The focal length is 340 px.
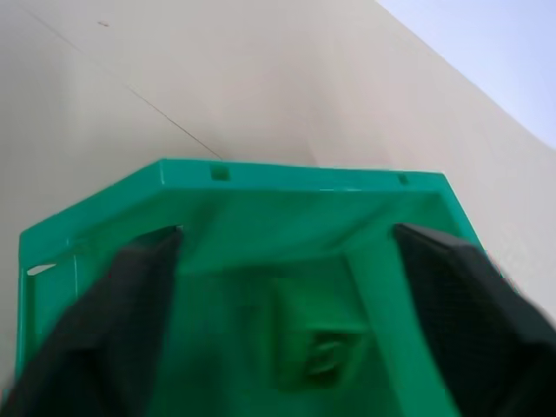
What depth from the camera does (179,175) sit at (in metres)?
0.094

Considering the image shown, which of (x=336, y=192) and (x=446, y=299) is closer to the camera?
(x=446, y=299)

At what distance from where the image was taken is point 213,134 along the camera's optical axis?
0.216 meters

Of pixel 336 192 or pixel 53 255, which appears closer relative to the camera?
pixel 53 255

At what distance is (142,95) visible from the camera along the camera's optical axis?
0.206m

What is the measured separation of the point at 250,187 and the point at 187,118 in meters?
0.124

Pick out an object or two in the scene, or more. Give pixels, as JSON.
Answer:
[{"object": "green block", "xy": [317, 348]}]

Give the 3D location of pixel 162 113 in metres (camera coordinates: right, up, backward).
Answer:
(-0.066, 0.056, -0.206)

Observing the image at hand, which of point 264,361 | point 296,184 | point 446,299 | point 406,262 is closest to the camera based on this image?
point 446,299

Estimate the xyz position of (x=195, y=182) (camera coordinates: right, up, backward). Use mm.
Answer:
(-22, 7, -98)

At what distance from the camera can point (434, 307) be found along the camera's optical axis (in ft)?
0.256

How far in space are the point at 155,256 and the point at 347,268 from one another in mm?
139

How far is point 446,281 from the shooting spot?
0.073m

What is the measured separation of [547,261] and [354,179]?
1.067 ft

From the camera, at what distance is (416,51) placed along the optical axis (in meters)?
0.402

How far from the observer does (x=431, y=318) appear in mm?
79

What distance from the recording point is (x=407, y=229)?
3.69 inches

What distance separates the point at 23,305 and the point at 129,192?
0.047 m
